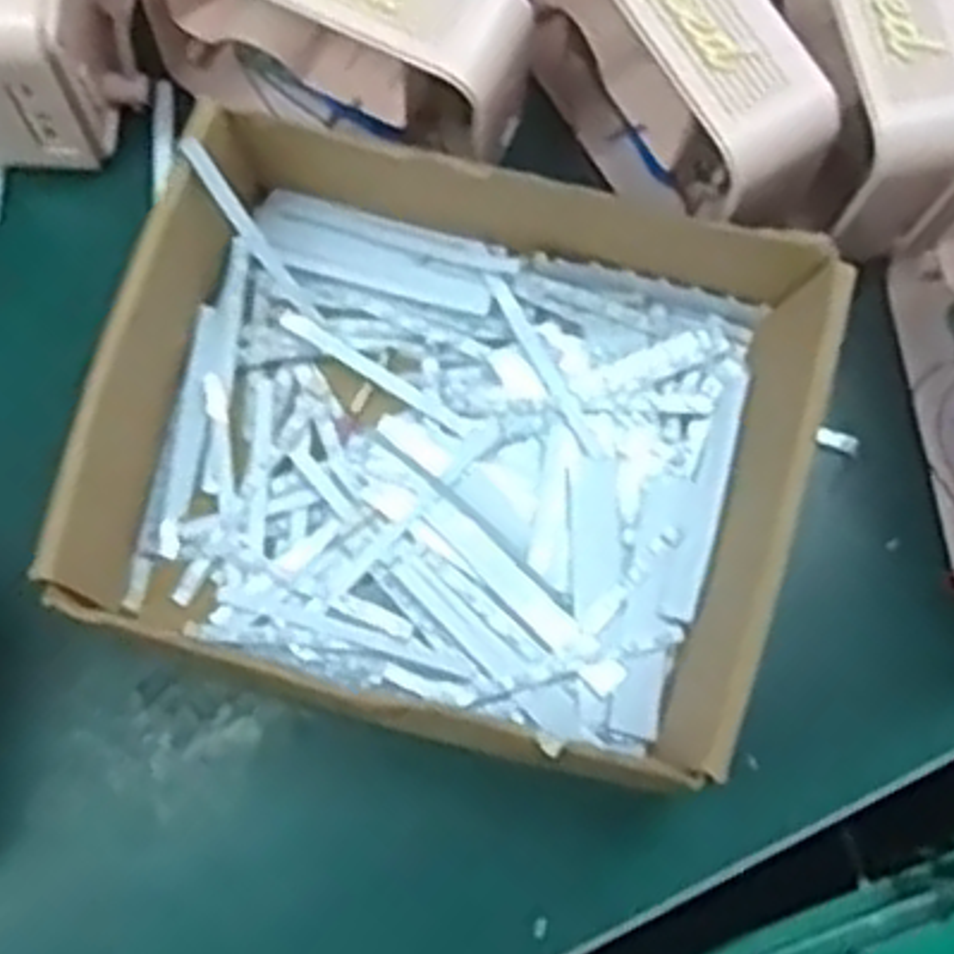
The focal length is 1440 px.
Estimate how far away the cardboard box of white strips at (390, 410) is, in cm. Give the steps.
Opposite edges: (91, 363), (797, 538)
Real size ≈ 24.1 cm
Size in the image = √((797 − 91)² + (538 − 363)²) = 727 px
Depth = focal length × real size ÷ size in the image = 1440 × 24.1 ÷ 727 = 47.7 cm
